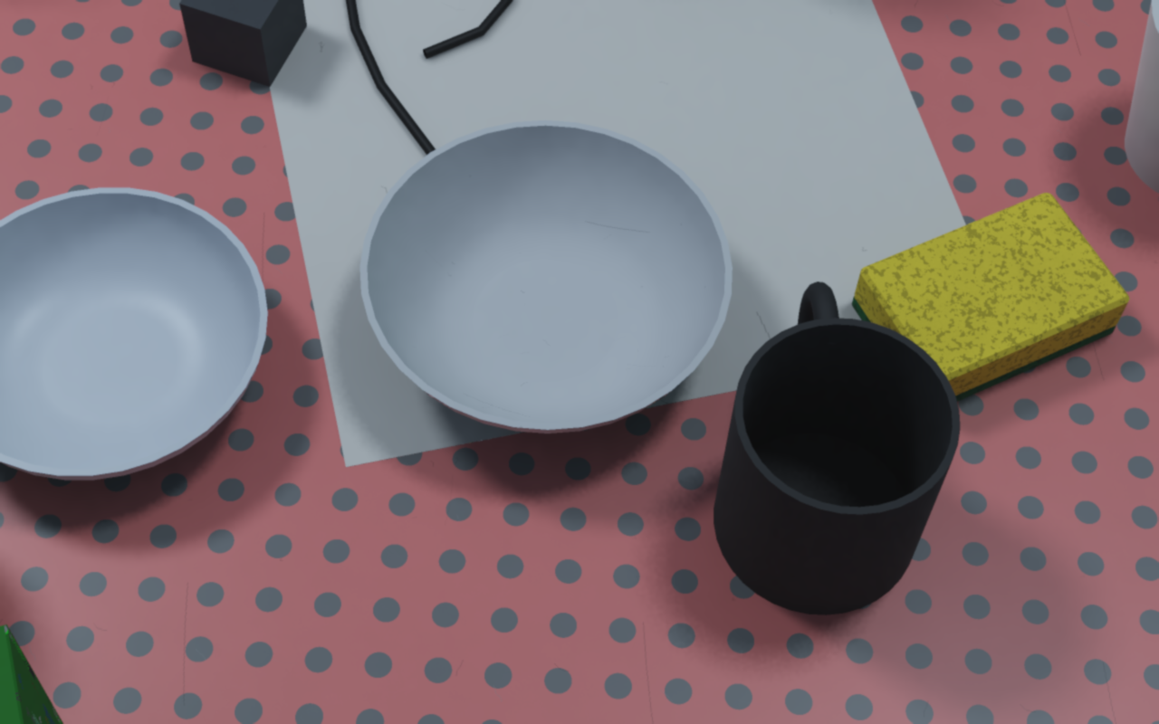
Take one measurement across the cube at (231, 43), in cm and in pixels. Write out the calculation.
Real span ~ 5.0 cm
Endpoints: (188, 43), (295, 43)
Span in pixels = 295 - 188 = 107 px
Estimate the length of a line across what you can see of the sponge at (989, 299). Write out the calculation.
Real span ~ 6.9 cm
Endpoints: (958, 228), (1022, 372)
Span in pixels = sqrt((1022 - 958)**2 + (372 - 228)**2) = 158 px
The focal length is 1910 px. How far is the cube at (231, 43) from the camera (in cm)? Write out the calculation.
Depth = focal length * real span / span in pixels = 1910 * 5.0 / 107 = 89.3 cm
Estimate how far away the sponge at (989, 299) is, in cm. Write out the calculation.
Depth = focal length * real span / span in pixels = 1910 * 6.9 / 158 = 83.4 cm
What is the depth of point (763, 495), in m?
0.710
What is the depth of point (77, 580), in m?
0.769
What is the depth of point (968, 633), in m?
0.768
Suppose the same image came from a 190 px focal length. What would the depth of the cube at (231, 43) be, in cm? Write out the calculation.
Depth = focal length * real span / span in pixels = 190 * 5.0 / 107 = 8.9 cm
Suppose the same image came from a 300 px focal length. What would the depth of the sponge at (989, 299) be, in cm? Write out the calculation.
Depth = focal length * real span / span in pixels = 300 * 6.9 / 158 = 13.1 cm
